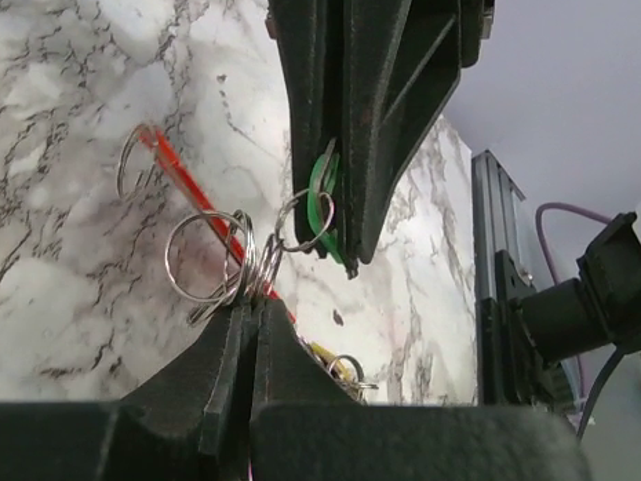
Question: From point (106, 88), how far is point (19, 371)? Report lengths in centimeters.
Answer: 13.7 cm

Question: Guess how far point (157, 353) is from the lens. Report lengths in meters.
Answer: 0.194 m

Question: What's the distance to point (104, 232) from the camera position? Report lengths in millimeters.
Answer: 201 mm

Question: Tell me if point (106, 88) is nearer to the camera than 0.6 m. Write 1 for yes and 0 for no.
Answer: 1

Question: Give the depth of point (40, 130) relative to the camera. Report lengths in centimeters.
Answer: 19.9 cm

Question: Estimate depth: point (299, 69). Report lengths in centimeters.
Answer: 14.3 cm

